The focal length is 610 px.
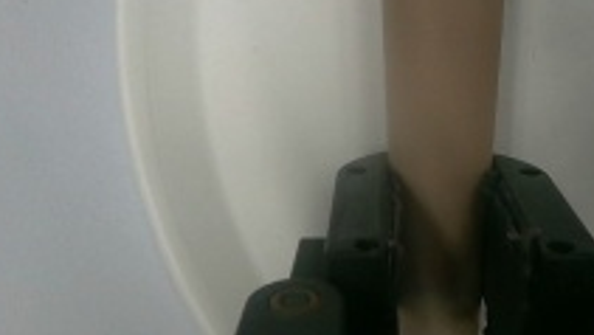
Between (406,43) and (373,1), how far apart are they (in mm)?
30

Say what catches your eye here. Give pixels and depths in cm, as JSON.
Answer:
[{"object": "handle", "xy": [443, 54], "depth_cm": 7.9}]

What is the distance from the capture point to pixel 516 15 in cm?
10.6

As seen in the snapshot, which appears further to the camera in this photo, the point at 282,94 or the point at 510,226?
the point at 282,94

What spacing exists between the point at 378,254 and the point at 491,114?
2.7 cm

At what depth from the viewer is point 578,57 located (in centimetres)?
10.6

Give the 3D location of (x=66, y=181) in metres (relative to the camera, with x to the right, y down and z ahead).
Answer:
(-0.043, 0.003, 0.123)

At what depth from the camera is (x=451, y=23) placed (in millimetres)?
77

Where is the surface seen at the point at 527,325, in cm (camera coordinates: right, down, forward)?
(2.9, 1.9, 7.2)

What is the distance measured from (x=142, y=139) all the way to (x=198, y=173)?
0.011 m

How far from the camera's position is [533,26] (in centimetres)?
10.6

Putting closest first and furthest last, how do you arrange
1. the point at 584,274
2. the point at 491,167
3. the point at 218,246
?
the point at 584,274, the point at 491,167, the point at 218,246

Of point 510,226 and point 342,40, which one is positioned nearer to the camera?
point 510,226

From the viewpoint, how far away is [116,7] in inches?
4.71

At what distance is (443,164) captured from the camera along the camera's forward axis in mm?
84

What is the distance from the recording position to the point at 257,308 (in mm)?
71

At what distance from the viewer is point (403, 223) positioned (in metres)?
0.090

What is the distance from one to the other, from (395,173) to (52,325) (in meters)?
0.078
